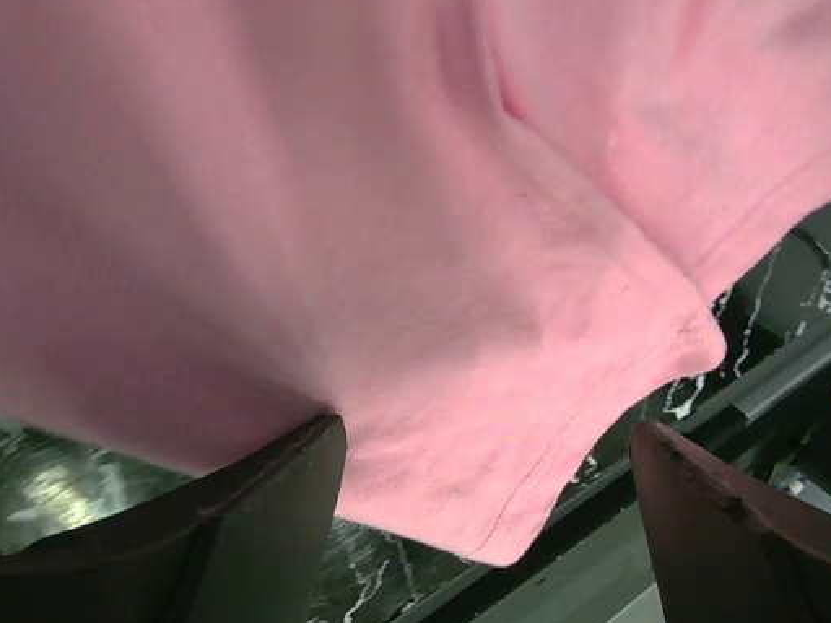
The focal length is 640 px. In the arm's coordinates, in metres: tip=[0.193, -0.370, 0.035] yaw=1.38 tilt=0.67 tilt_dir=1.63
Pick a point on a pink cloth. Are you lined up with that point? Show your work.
Pink cloth: at (439, 199)
Where the gripper would land if lowered straight down: (440, 390)
Gap right in the image ≈ 0.004 m
Gap up in the image ≈ 0.051 m
Image right, in the arm's axes = (cos(yaw), sin(yaw)) = (cos(1.38), sin(1.38)) = (0.190, 0.982)
Image up, in the arm's axes = (-sin(yaw), cos(yaw)) = (-0.982, 0.190)
Move = gap right × image right + gap up × image up = 0.004 × (0.190, 0.982) + 0.051 × (-0.982, 0.190) = (-0.049, 0.014) m
Goal = tip + move = (0.193, -0.370) + (-0.049, 0.014) = (0.144, -0.356) m
Length of the move = √((-0.049)² + 0.014²) = 0.051 m
Lined up (within 0.02 m)? 0.051 ≥ 0.02, so no
